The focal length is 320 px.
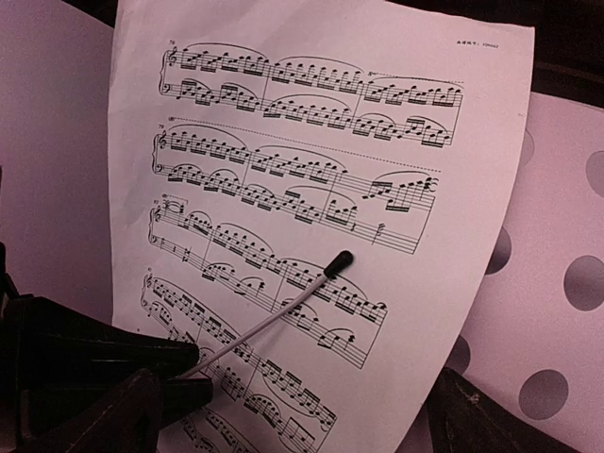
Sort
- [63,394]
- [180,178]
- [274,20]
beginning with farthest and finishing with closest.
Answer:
1. [180,178]
2. [274,20]
3. [63,394]

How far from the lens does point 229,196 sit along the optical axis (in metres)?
0.171

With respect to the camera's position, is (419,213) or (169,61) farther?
(169,61)

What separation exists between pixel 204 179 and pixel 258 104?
0.175 ft

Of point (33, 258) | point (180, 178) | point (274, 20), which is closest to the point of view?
point (274, 20)

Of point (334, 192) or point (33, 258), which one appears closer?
point (334, 192)

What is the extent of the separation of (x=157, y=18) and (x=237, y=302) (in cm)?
21.2

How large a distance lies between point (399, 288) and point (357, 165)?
5.5 cm

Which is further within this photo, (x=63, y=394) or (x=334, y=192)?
(x=334, y=192)

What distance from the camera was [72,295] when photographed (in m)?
0.586

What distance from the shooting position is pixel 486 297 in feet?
0.328

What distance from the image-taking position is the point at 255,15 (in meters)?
0.169

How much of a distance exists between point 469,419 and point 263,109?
0.167 meters

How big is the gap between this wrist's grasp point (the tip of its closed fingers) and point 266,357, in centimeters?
5.0

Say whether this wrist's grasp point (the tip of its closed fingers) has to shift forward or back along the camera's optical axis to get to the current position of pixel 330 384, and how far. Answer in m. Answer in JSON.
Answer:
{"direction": "forward", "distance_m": 0.028}

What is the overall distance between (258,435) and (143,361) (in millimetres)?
65

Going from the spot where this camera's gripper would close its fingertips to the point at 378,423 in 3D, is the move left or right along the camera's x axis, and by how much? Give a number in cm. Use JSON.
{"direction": "right", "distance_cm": 3.3}

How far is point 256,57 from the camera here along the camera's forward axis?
17.0 centimetres

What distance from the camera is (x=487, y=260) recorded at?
0.331 feet

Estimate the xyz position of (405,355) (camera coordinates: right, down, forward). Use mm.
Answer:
(42, 47, 109)

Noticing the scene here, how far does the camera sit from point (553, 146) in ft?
0.314

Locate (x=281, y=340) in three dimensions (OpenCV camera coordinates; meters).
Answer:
(-0.005, 0.051, 0.139)

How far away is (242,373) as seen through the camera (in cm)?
14.6

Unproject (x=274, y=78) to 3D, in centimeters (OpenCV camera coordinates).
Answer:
(-1.1, -8.2, 16.6)

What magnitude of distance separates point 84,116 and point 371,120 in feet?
2.000

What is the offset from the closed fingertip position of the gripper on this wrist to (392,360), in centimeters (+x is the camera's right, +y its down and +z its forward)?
(3.7, -0.2, 1.8)

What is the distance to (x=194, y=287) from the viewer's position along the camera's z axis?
0.173m
